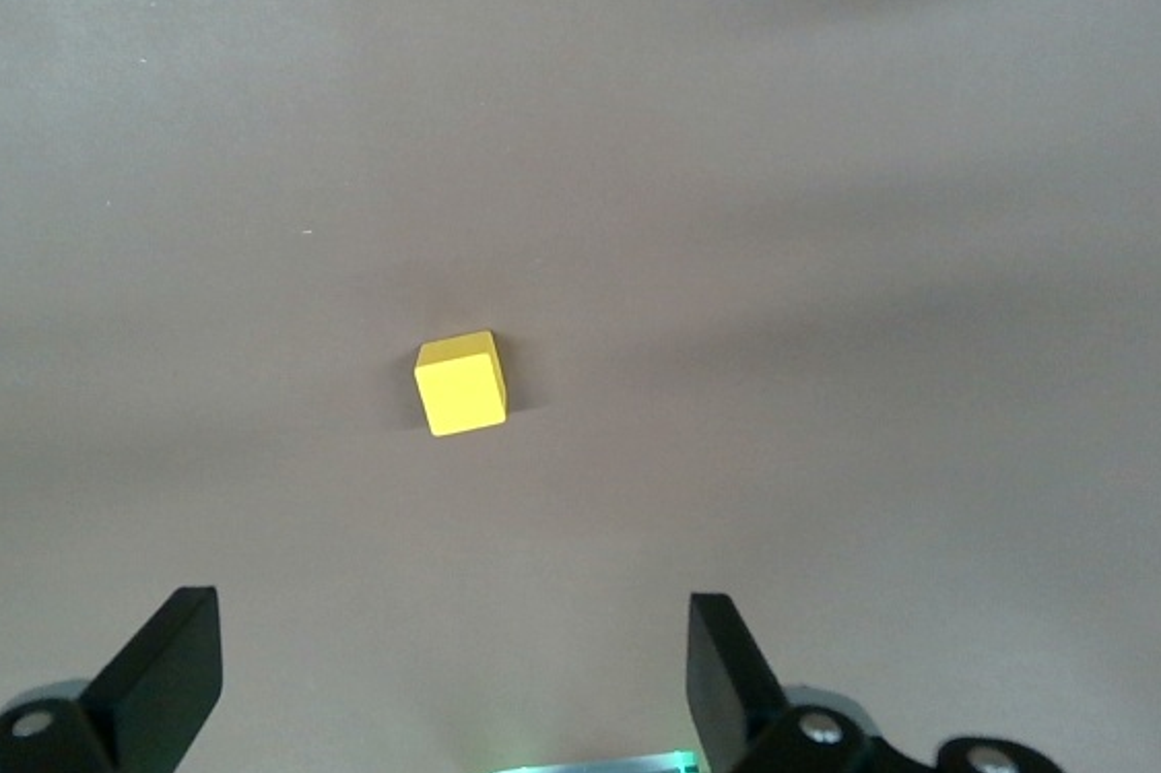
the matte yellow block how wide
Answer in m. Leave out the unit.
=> 0.054
